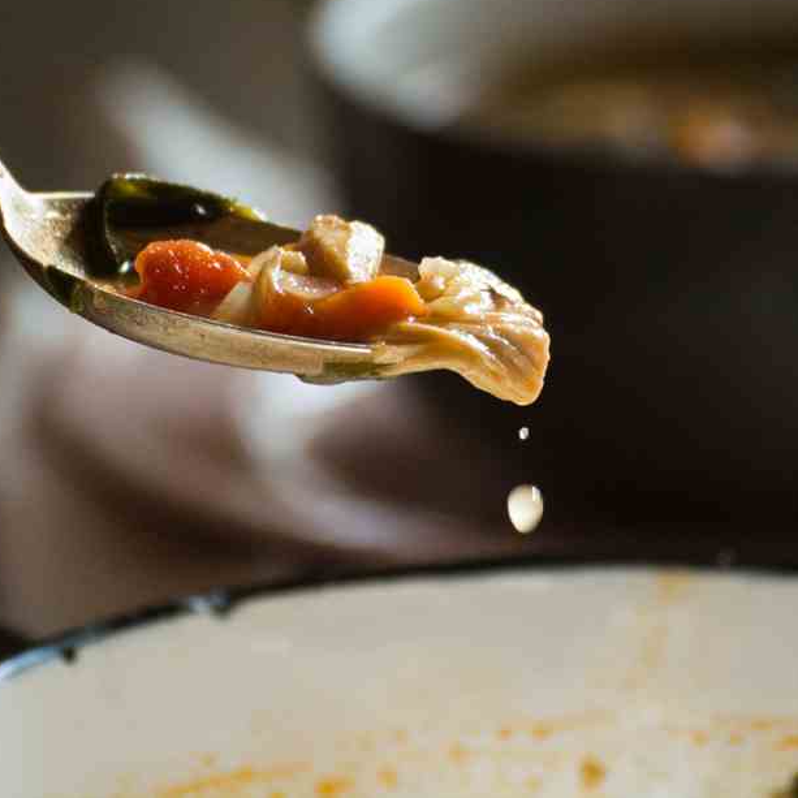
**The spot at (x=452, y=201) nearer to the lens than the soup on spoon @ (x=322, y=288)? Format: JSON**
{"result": false}

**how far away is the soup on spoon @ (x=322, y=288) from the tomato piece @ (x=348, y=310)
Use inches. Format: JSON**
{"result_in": 0.2}

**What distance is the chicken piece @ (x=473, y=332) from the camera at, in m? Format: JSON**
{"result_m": 0.393}

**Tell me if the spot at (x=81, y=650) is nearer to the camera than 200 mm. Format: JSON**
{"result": false}

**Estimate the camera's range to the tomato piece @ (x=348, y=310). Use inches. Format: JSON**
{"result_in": 15.5}

